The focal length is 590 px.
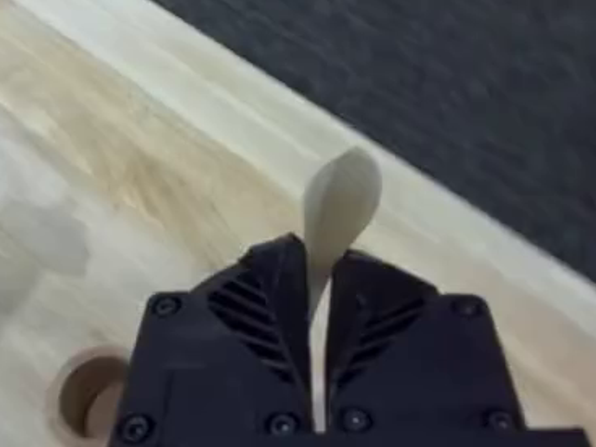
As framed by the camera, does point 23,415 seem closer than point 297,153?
Yes

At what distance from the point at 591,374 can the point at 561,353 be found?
0.024 m

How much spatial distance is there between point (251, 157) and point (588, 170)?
143.7cm

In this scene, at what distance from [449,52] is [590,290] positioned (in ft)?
5.128

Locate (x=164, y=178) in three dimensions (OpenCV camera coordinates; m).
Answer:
(-0.105, -0.035, 0.469)

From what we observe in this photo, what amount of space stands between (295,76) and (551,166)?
0.779m

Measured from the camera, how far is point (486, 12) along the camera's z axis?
1.986 meters

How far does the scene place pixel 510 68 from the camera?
1840 millimetres

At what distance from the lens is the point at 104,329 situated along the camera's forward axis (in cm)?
39.9

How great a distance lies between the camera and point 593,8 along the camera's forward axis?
2.035 metres

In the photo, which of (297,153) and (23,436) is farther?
(297,153)

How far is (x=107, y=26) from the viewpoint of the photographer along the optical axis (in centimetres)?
55.6

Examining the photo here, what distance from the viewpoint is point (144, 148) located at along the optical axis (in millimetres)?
483

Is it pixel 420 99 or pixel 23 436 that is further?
pixel 420 99

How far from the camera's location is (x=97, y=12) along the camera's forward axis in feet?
1.856

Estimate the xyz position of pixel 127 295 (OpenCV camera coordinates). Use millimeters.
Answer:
(-118, 50, 413)

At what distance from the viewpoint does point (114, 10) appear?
0.568 metres
